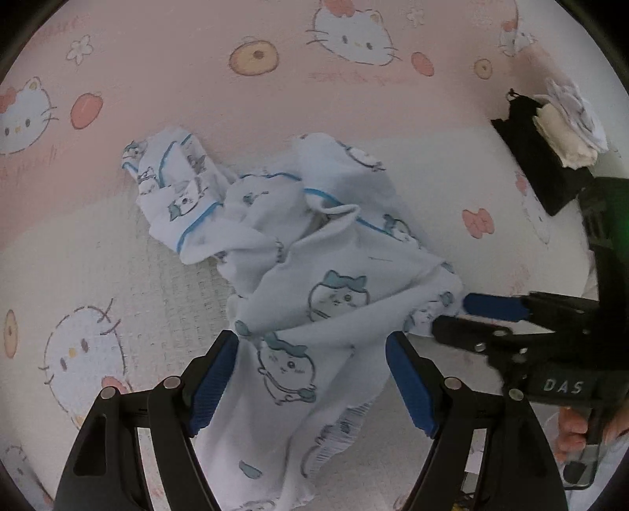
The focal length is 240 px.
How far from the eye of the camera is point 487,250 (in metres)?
0.197

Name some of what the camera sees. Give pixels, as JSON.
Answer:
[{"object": "crumpled garment", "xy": [315, 283]}]

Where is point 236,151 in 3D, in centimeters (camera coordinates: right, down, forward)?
(-6.5, -9.5, 18.3)

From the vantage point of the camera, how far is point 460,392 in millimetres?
63

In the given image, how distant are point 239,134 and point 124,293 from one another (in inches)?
6.47

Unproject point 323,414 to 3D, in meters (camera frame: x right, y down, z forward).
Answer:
(0.006, 0.082, 0.112)

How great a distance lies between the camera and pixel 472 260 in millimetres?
190

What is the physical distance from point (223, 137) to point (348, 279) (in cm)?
16.6

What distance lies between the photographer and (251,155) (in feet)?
0.606

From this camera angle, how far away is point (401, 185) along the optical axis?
0.201m

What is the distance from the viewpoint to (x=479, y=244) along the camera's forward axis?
197mm

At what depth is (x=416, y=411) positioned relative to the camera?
0.228 ft

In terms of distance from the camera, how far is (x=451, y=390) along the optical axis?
0.212 ft

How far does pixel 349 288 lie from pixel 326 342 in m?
0.031
